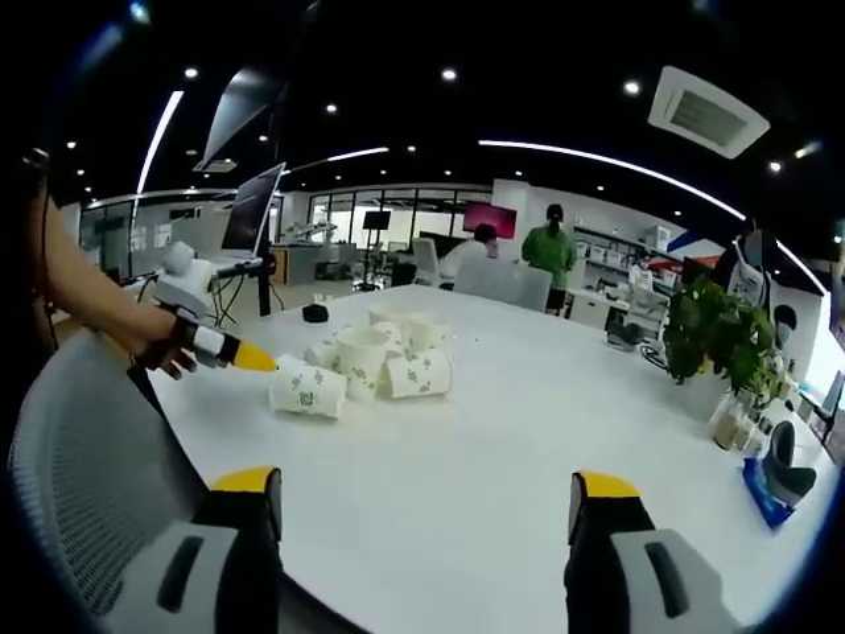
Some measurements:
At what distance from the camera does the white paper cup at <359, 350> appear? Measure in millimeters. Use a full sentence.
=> Seen from the camera, the white paper cup at <359, 350> lies at a depth of 340 millimetres.
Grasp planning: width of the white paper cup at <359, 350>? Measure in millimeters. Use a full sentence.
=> The span of the white paper cup at <359, 350> from edge to edge is 56 millimetres.
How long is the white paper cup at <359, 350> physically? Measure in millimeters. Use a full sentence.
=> Based on the photo, the length of the white paper cup at <359, 350> is estimated at 102 millimetres.
